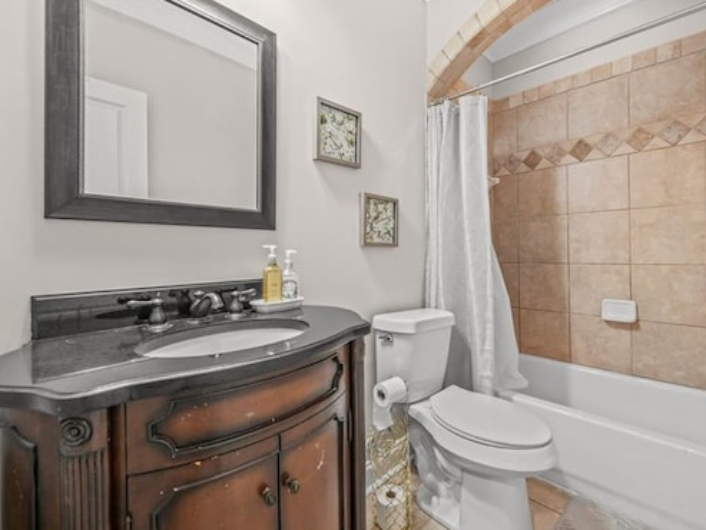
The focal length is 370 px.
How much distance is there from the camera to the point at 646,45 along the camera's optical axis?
6.39ft

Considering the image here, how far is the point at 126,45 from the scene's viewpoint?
109 cm

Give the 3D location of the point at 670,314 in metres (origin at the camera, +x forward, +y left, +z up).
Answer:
(1.91, -1.76, -0.27)

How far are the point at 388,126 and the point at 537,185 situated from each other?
4.12ft

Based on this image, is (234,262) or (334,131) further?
(334,131)

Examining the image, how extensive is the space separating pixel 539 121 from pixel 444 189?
43.3 inches

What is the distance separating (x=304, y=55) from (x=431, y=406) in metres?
1.55

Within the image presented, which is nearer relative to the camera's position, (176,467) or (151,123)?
(176,467)

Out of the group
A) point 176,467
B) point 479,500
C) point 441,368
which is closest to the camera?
point 176,467

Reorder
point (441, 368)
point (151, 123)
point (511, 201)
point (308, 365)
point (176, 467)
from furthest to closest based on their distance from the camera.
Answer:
point (511, 201) > point (441, 368) > point (151, 123) > point (308, 365) > point (176, 467)

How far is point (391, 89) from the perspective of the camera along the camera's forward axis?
6.03 feet

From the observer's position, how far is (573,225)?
2270 mm

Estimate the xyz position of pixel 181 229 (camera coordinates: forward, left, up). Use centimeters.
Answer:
(121, 53, 11)

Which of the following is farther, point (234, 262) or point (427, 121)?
point (427, 121)

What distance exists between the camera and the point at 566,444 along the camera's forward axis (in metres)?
1.63

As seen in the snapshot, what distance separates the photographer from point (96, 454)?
589mm

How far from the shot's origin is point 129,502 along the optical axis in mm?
626

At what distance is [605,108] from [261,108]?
207cm

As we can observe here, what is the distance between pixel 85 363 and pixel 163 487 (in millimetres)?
261

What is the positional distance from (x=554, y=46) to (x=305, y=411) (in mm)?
2762

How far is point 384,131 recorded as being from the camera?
181 centimetres

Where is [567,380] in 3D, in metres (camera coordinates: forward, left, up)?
(2.23, -1.35, -0.72)

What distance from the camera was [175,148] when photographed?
1207 mm
